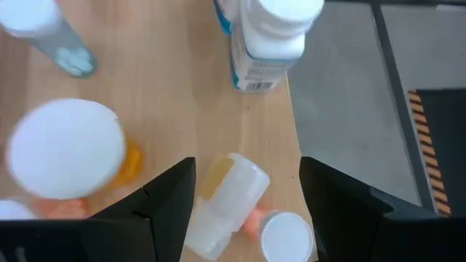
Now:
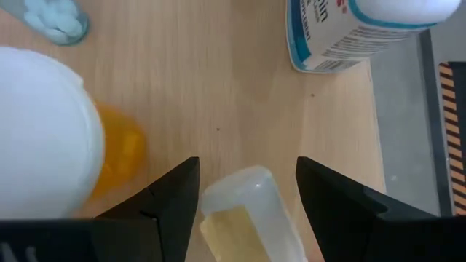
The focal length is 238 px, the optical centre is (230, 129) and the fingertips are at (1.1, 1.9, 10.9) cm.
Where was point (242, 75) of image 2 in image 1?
[198, 95]
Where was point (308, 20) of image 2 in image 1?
[234, 58]
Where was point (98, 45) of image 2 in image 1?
[102, 78]
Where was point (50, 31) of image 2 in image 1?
[71, 68]
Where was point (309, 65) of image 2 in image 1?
[241, 87]
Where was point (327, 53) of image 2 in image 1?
[247, 78]
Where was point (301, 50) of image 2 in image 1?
[234, 77]
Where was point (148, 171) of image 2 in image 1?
[142, 176]
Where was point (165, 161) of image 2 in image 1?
[153, 166]
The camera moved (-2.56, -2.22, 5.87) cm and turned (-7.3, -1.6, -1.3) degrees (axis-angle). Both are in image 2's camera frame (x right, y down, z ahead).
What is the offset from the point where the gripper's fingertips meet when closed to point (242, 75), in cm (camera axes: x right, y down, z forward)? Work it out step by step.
In image 1: (198, 95)
Lens distortion: small
Without the rotation = (198, 95) rotated by (7.3, 1.6, 1.3) degrees = (205, 63)
Shift in x = 205 - 242 = -37 px
Pixels from centre = 205 - 230 = -25 px
Depth = (focal length * move right - pixels from centre * move ahead) / shift = (238 * (-2.56) - (-25) * 5.87) / (-37) = (-609.28 - (-146.75)) / (-37) = -462.53 / (-37) = 12.5 cm
Right of the camera = (x - centre x) * depth / focal length = (242 - 230) * 12.5 / 238 = 0.6 cm
Down from the camera = (y - centre y) * depth / focal length = (75 - 129) * 12.5 / 238 = -2.8 cm
From the fingertips = (right, down, depth) - fingertips = (0.6, -2.8, 12.5) - (1.1, 1.9, 10.9) = (-0.5, -4.7, 1.6) cm
Between the fingers? no
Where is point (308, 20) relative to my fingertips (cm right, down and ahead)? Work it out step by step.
In image 1: (234, 58)
Lens distortion: small
Without the rotation = (234, 58) rotated by (7.3, 1.6, 1.3) degrees = (243, 24)
Shift in x = 243 - 308 = -65 px
Pixels from centre = 243 - 230 = 13 px
Depth = (focal length * move right - pixels from centre * move ahead) / shift = (238 * (-2.56) - 13 * 5.87) / (-65) = (-609.28 - 76.31) / (-65) = -685.59 / (-65) = 10.5 cm
Right of the camera = (x - centre x) * depth / focal length = (308 - 230) * 10.5 / 238 = 3.4 cm
Down from the camera = (y - centre y) * depth / focal length = (20 - 129) * 10.5 / 238 = -4.8 cm
From the fingertips = (right, down, depth) - fingertips = (3.4, -4.8, 10.5) - (1.1, 1.9, 10.9) = (2.3, -6.7, -0.4) cm
Between the fingers? no
